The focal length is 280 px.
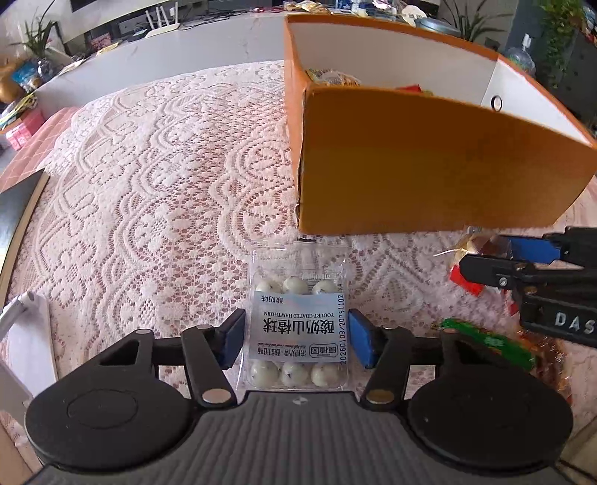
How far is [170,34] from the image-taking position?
3.383ft

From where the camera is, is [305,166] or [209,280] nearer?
[305,166]

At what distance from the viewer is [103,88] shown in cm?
115.3

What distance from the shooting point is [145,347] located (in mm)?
79

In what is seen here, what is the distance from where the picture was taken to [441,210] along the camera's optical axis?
0.184 meters

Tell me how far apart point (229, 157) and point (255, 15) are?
1.452 meters

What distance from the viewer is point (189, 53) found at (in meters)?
1.160

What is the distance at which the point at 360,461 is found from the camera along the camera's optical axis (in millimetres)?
43

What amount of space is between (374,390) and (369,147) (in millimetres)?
114

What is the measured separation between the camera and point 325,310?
14.0cm

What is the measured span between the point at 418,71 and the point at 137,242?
1.183ft

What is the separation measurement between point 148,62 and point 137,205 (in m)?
1.529

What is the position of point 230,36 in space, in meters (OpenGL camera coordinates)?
(-0.372, 1.138, -1.134)

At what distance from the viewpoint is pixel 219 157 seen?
0.818ft

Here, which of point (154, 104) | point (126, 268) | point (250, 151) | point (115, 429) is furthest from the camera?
point (154, 104)

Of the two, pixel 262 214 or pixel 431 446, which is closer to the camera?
pixel 431 446

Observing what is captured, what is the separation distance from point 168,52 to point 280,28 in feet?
2.035

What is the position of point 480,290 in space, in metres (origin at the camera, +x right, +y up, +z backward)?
(0.134, -0.031, -0.174)

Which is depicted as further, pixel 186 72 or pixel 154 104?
pixel 186 72

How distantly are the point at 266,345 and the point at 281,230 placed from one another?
0.098 meters

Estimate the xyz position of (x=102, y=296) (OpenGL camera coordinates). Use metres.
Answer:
(-0.151, -0.036, -0.172)

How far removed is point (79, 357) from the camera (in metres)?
0.144

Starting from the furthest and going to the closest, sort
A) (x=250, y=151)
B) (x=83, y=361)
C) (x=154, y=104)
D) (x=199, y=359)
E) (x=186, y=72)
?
(x=186, y=72) → (x=154, y=104) → (x=250, y=151) → (x=83, y=361) → (x=199, y=359)
